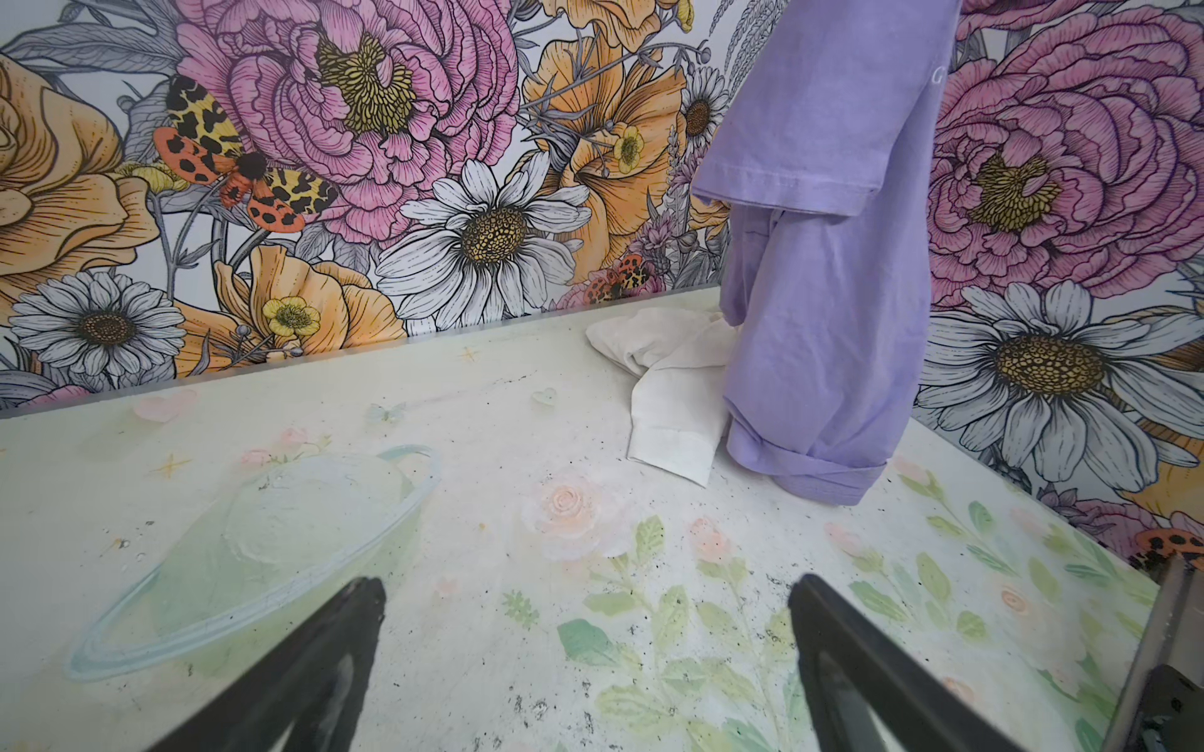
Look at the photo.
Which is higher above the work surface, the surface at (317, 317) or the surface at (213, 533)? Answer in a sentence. The surface at (317, 317) is higher.
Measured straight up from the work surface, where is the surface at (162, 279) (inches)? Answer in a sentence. It's 4.0 inches up.
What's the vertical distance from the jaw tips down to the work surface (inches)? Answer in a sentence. I'd estimate 10.9 inches.
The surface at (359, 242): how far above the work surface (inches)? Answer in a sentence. It's 5.1 inches up.
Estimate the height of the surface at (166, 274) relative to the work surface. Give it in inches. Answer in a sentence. Its height is 4.2 inches.
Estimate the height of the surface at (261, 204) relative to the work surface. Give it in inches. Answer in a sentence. Its height is 6.9 inches.
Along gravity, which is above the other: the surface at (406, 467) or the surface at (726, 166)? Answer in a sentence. The surface at (726, 166) is higher.
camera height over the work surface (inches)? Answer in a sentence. It's 14.7 inches up.
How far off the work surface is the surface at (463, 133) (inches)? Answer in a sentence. It's 10.0 inches up.
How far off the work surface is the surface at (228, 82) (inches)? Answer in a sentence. It's 11.3 inches up.
